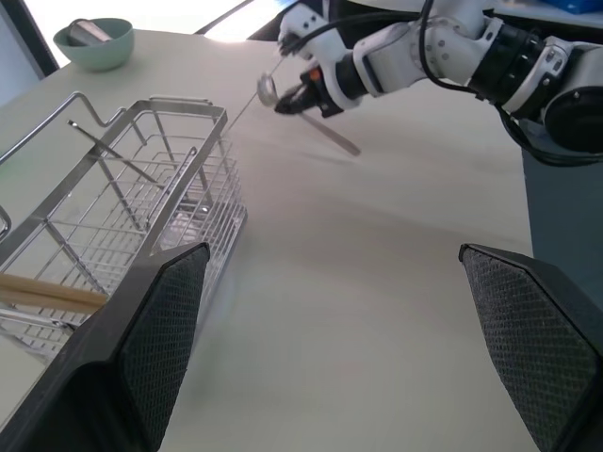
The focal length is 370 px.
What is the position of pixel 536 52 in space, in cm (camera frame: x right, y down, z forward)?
(18.3, -13.8, 28.7)

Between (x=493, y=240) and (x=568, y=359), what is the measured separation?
1.123 feet

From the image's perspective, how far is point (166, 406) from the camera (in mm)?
72

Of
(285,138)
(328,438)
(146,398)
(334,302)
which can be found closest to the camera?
(146,398)

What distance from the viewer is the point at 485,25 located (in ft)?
0.982

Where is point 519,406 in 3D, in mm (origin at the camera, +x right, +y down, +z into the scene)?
(45, 37, 76)

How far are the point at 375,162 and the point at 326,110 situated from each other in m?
0.089

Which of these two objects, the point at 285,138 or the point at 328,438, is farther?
the point at 285,138

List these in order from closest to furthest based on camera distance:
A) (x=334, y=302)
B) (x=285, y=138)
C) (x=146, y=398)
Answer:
(x=146, y=398), (x=334, y=302), (x=285, y=138)

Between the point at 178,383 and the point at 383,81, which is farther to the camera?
the point at 383,81

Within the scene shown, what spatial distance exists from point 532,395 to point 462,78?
1.002ft

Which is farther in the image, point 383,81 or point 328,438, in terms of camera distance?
point 383,81

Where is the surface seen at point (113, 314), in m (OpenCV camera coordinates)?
(-0.032, 0.015, 0.063)

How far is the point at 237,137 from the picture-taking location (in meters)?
0.495

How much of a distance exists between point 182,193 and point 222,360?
0.455 ft

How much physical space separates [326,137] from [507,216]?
0.233 metres

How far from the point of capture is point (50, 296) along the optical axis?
219 mm

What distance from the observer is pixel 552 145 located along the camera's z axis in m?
0.344

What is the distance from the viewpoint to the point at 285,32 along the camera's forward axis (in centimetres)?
36.7

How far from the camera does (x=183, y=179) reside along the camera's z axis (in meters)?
0.257

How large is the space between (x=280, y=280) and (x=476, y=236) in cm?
20.1

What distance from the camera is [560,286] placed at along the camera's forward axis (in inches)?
2.75

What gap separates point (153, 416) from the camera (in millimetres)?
67
